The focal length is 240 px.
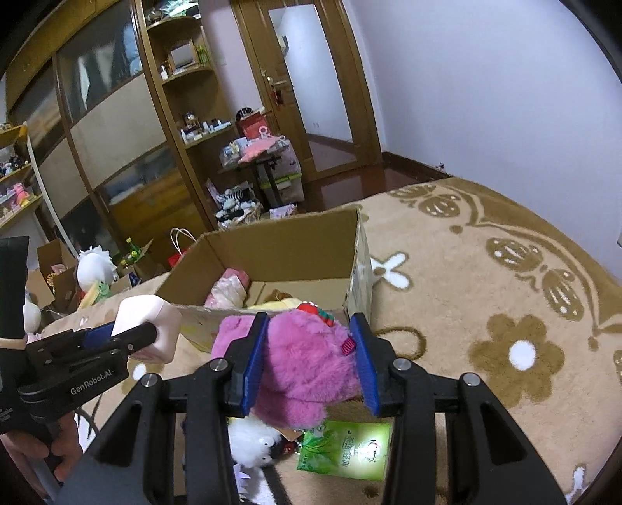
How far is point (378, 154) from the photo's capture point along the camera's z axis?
203.8 centimetres

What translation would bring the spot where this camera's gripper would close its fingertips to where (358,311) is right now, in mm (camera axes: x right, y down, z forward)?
(40, 9, 70)

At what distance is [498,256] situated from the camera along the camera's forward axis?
273 millimetres

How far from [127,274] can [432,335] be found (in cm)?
120.2

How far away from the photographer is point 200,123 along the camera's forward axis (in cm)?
123.3

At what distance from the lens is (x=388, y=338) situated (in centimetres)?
24.4

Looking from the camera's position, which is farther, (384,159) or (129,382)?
(384,159)

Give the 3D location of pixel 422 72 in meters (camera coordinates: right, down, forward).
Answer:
(0.721, -1.197, 1.073)

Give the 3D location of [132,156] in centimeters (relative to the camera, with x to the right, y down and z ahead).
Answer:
(-103.9, -58.9, 101.7)

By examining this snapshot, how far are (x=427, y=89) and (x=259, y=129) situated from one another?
1205 millimetres

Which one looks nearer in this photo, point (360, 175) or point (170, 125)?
point (170, 125)

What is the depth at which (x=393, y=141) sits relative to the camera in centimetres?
185.9

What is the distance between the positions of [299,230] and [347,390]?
0.748ft

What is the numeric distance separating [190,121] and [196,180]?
41.0 centimetres

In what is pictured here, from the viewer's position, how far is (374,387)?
6.7cm

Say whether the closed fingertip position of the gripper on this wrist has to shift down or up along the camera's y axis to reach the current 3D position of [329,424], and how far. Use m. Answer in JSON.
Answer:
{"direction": "down", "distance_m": 0.106}

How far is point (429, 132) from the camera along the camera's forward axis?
1.351 metres

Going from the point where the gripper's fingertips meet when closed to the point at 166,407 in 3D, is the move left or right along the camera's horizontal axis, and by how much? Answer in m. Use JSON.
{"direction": "left", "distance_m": 0.049}

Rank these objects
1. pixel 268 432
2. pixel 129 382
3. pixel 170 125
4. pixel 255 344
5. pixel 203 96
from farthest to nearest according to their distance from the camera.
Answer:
pixel 203 96 → pixel 170 125 → pixel 129 382 → pixel 268 432 → pixel 255 344

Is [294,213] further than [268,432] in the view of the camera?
Yes

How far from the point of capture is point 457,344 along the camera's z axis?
207 millimetres

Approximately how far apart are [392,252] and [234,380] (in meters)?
0.324

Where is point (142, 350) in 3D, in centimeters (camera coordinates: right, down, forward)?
(-15.1, 8.3, 16.4)

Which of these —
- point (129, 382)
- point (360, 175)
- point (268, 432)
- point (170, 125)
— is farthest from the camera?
point (360, 175)

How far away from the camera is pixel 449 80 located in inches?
36.39

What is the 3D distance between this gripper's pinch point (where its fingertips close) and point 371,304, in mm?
180

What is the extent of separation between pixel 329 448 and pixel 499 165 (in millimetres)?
1406
